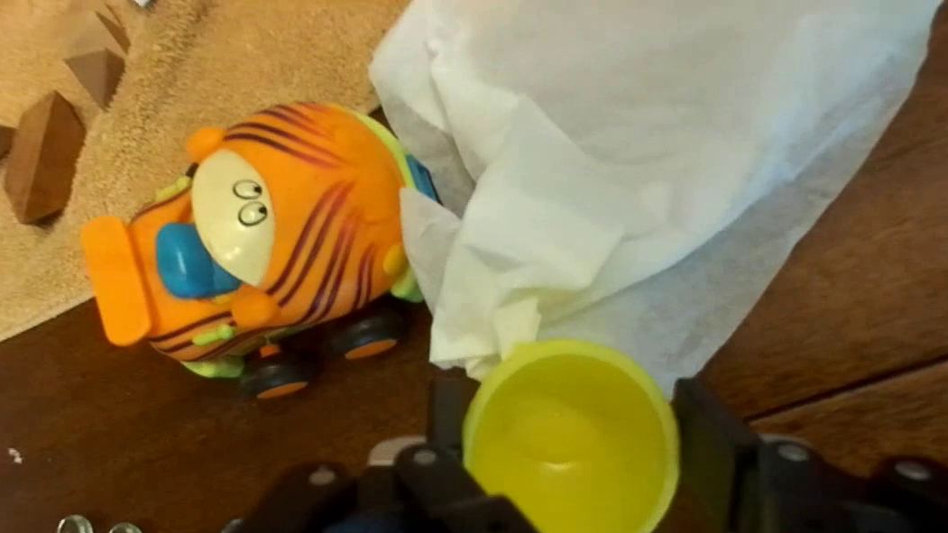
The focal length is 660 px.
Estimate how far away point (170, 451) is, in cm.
30.7
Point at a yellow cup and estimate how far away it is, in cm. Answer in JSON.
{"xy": [568, 427], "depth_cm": 17.0}
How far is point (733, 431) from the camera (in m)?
0.14
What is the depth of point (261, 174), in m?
0.22
